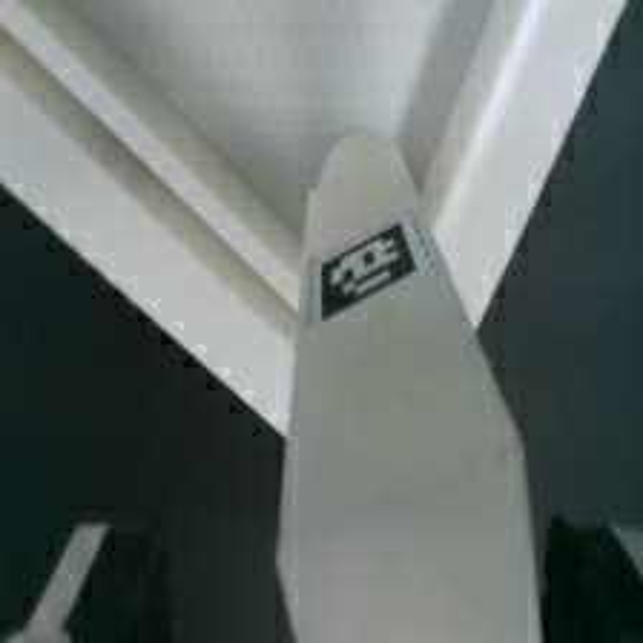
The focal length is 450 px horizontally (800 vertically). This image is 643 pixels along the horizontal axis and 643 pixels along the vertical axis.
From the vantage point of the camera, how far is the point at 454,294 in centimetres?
8.2

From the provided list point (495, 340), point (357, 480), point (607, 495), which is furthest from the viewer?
point (607, 495)

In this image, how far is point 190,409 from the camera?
7.90 inches

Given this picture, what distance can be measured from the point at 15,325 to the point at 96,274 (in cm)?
3.8

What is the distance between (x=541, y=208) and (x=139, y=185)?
152 mm

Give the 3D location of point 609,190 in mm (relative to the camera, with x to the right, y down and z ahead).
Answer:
(114, -28, 183)

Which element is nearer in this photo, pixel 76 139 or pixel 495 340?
pixel 76 139

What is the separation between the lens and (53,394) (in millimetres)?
197

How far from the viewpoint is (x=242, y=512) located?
0.702ft

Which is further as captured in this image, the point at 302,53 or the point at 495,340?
the point at 495,340

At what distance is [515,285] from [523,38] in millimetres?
67

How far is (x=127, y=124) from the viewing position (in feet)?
0.480

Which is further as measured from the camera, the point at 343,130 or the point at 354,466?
the point at 343,130

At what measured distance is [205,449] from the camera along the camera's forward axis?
20.6 cm

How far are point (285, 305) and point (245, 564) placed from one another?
3.74 inches

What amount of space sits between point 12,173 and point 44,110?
0.016 m

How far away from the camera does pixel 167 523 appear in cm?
21.4

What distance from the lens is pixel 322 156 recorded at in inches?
6.88

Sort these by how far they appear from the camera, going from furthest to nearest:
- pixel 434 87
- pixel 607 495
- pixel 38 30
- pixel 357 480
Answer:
pixel 607 495 > pixel 434 87 > pixel 38 30 > pixel 357 480

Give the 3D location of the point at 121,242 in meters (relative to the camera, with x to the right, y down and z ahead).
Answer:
(-0.068, -0.014, 0.151)

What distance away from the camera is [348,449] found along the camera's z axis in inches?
2.63

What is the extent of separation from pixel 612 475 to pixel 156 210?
0.690 ft

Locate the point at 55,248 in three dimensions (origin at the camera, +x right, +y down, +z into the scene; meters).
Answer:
(-0.108, -0.015, 0.183)
